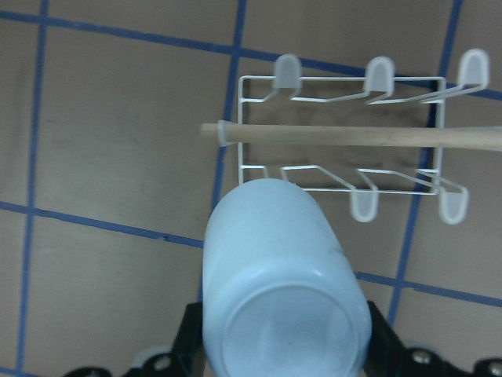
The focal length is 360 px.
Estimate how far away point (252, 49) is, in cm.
42.4
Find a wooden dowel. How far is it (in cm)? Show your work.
Position in the image: (487, 137)
Opposite edges: (361, 126), (361, 145)
Span in pixels = 145 − 126 = 19 px
True span ≈ 1.4 cm
Depth = focal length × true span ÷ span in pixels = 360 × 1.4 ÷ 19 = 26.5 cm
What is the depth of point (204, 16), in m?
0.424
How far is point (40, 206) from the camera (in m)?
0.473
